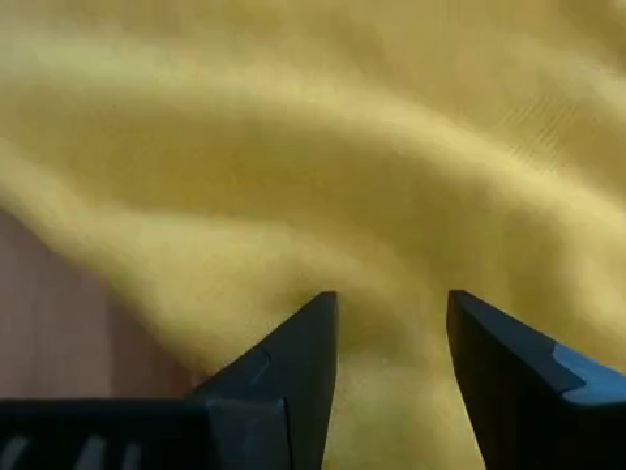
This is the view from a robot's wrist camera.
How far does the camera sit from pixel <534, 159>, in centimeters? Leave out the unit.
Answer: 12.4
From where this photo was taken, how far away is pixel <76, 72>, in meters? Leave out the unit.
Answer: 0.133
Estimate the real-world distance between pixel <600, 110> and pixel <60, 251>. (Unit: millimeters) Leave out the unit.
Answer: 168
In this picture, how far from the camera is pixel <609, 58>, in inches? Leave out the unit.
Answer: 5.1
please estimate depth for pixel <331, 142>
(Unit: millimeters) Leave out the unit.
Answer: 127
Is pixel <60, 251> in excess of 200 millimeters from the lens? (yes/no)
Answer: no
